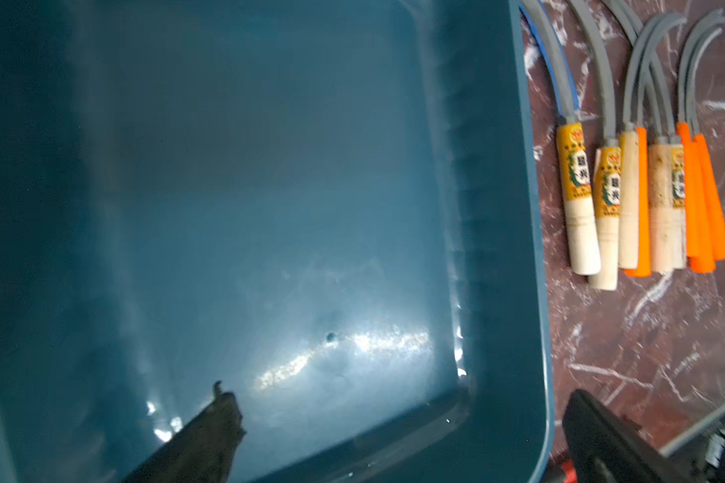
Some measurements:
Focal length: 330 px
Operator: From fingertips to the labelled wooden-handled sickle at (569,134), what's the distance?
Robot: 27.6 cm
